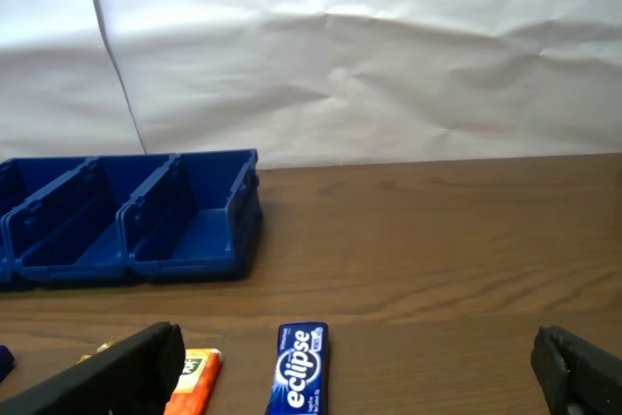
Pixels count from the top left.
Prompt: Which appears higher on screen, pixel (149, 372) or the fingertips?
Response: the fingertips

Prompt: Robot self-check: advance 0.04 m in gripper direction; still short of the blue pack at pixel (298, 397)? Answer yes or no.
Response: yes

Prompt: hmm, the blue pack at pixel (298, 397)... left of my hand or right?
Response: left

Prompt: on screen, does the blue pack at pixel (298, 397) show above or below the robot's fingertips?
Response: below

